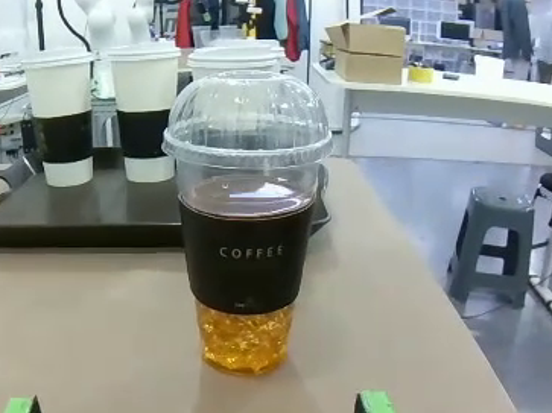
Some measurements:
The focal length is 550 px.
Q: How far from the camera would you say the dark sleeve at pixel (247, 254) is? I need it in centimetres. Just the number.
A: 28.9
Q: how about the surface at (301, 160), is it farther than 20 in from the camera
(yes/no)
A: no
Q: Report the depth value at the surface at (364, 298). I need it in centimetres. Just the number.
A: 43.0
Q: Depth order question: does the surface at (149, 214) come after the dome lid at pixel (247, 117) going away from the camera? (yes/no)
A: yes
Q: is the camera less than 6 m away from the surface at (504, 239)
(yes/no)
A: yes
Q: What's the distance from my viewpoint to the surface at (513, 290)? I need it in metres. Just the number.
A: 2.120
